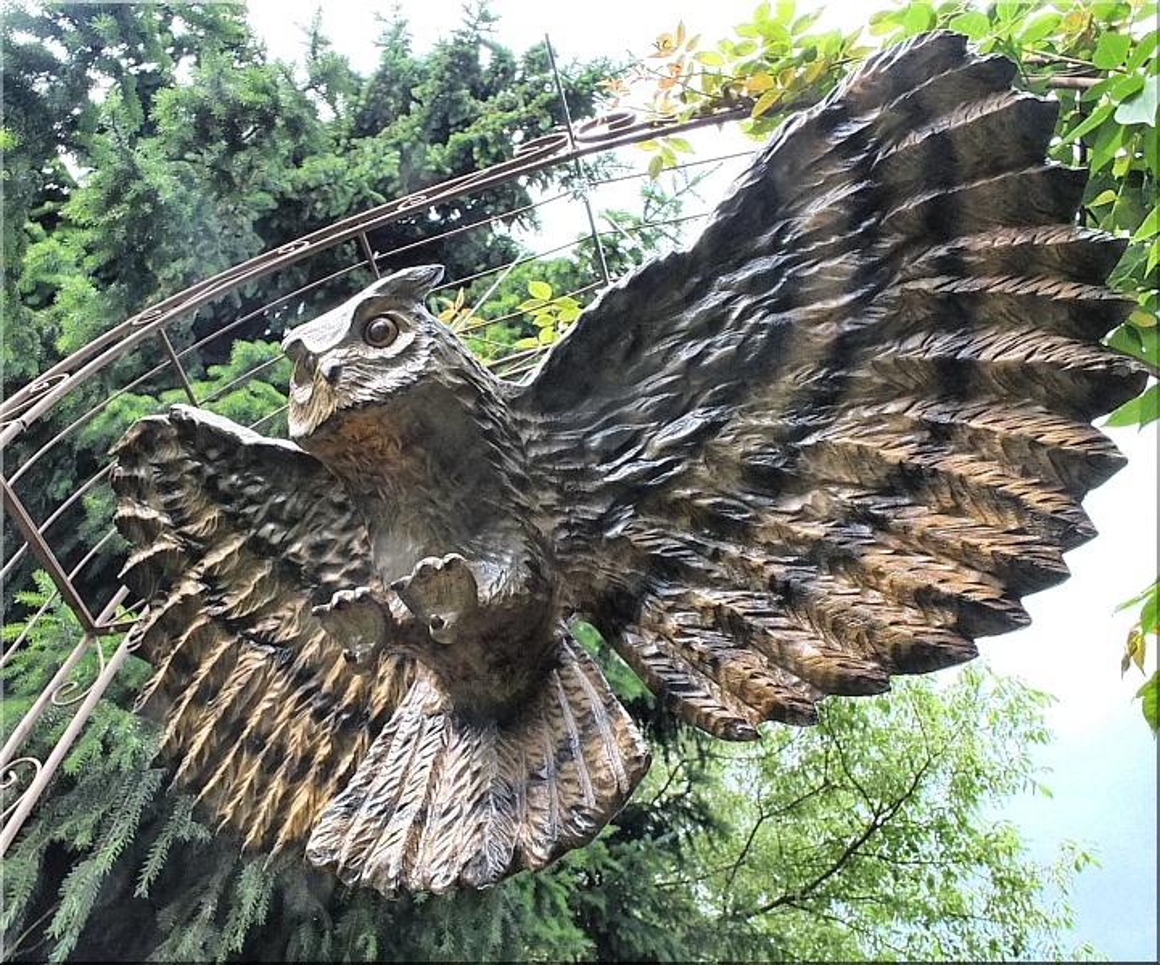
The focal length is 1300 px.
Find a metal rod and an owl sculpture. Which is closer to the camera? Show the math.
Metal rod: at (576, 160), depth: about 185.7 cm
Owl sculpture: at (636, 491), depth: about 138.6 cm
Compare the depths: 138.6 < 185.7
Answer: owl sculpture
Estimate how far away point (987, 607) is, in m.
1.17
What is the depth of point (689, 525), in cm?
136.2
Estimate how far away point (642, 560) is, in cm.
137.3
